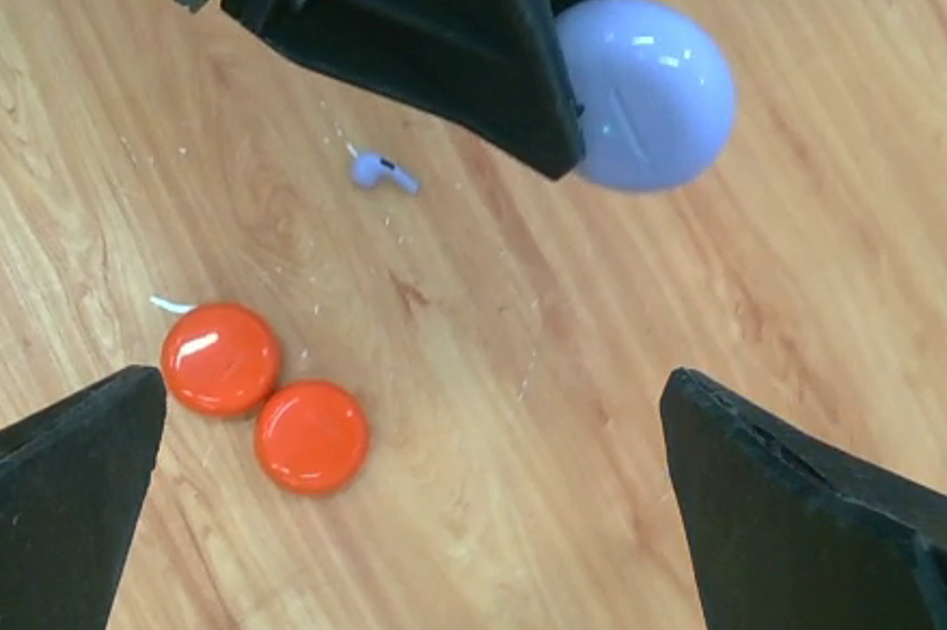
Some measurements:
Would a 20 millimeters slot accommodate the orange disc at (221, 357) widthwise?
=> no
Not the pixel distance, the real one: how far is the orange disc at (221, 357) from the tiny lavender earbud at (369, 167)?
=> ~112 millimeters
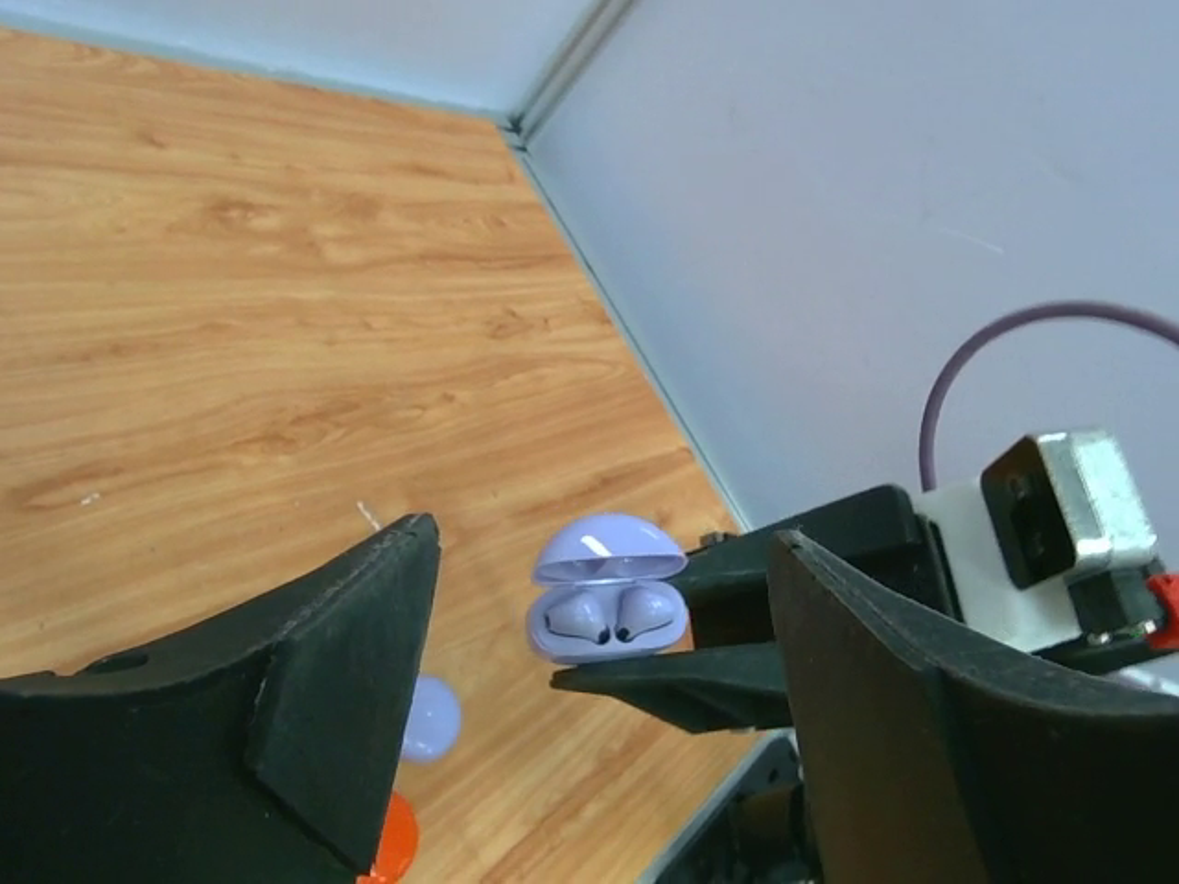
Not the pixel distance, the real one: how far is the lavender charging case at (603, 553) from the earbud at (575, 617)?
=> ~20 millimeters
